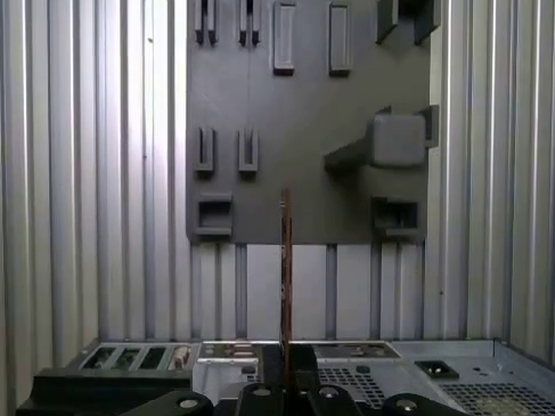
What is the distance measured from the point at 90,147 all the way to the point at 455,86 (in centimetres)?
31.9

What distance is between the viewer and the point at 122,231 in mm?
376

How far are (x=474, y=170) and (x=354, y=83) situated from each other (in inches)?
5.16

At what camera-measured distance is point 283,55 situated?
372mm

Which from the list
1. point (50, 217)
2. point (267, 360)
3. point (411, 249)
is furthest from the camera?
point (411, 249)

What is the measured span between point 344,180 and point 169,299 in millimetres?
181

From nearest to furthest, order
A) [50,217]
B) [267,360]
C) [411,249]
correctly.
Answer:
[267,360], [50,217], [411,249]

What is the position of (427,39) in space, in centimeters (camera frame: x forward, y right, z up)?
(39.5, 12.7, 14.3)

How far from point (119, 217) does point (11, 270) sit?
10.2cm

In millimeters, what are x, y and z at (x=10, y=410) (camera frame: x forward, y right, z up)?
(366, -230, -175)

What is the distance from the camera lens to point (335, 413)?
10.6 centimetres

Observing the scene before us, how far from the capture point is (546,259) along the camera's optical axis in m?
0.415

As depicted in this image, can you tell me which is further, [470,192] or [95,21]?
[470,192]

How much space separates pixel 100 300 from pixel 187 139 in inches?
6.14

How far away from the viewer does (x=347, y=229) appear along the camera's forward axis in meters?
0.390

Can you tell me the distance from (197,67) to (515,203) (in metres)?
0.302

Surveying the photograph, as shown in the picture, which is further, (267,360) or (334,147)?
(334,147)

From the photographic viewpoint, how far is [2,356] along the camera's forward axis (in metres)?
0.366

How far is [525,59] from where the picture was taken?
1.352 feet

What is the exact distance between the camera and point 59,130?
1.215 feet

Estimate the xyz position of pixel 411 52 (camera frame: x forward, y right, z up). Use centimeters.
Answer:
(39.3, 11.3, 13.1)

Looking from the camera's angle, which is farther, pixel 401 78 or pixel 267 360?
pixel 401 78

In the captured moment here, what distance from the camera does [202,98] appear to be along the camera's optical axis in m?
0.375
